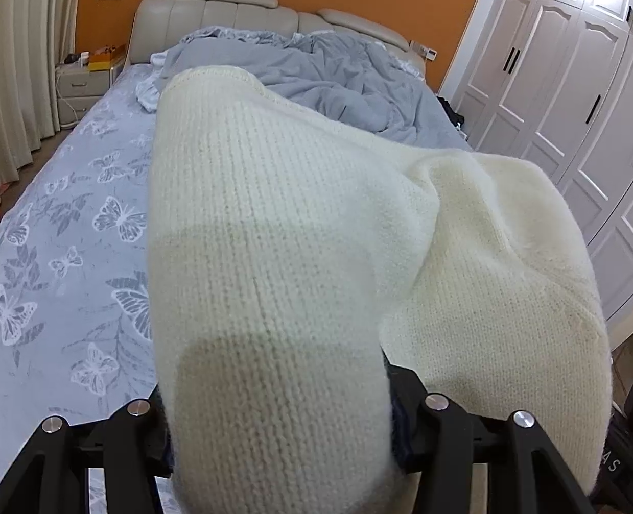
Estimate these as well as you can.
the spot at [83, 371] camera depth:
0.307 metres
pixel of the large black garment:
not in the image
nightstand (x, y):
[79, 82]
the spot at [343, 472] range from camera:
0.061 metres
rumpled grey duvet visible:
yes
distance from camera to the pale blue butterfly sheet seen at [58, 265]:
0.393 metres
